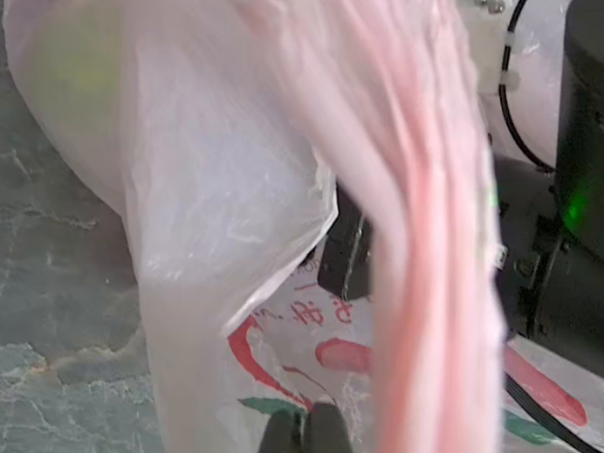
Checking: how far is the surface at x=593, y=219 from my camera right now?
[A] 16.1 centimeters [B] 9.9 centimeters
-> A
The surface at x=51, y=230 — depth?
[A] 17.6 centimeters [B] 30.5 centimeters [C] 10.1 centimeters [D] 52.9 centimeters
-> B
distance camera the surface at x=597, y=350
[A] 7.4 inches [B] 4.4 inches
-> A
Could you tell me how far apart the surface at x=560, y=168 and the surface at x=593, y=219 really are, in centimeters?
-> 1.5 centimeters
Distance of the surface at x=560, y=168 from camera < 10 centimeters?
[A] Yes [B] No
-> B
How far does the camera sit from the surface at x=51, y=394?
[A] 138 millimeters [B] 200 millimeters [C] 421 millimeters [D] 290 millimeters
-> D
